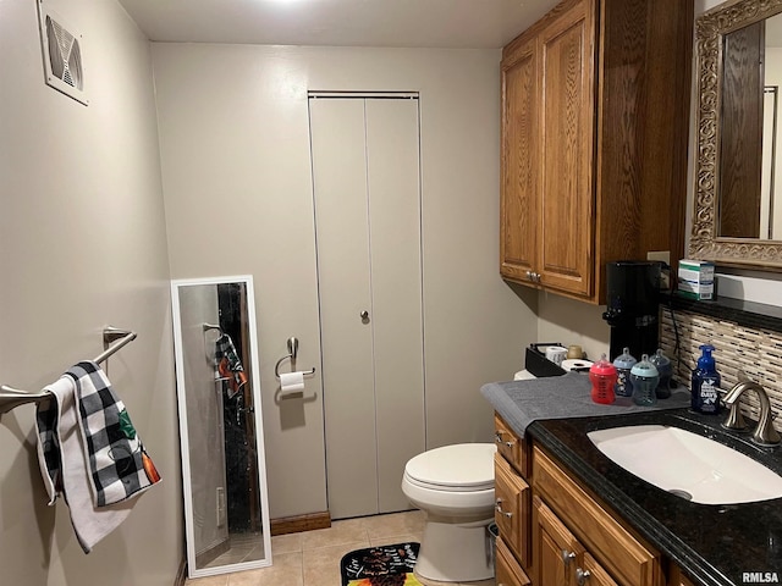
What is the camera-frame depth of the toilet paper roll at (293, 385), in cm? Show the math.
Edge pixels: (279, 383), (304, 383)
Real size parallel to the image plane ≈ 11.9 cm
Size in the image = 304 - 279 = 25 px
Focal length ≈ 570 px
Depth = focal length * real size / size in the image = 570 * 11.9 / 25 = 271.3 cm
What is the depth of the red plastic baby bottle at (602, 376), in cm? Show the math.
Edge pixels: (603, 354), (602, 404)
Real size parallel to the image plane ≈ 15.7 cm
Size in the image = sqrt((603 - 602)^2 + (404 - 354)^2) = 50 px
Depth = focal length * real size / size in the image = 570 * 15.7 / 50 = 179.0 cm
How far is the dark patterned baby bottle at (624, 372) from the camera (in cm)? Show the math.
Edge pixels: (626, 347), (619, 396)
Real size parallel to the image plane ≈ 16.0 cm
Size in the image = sqrt((626 - 619)^2 + (396 - 347)^2) = 49 px
Depth = focal length * real size / size in the image = 570 * 16.0 / 49 = 186.1 cm
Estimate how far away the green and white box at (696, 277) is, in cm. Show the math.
Edge pixels: (697, 260), (697, 299)
Real size parallel to the image plane ≈ 12.3 cm
Size in the image = 299 - 260 = 39 px
Depth = focal length * real size / size in the image = 570 * 12.3 / 39 = 179.8 cm
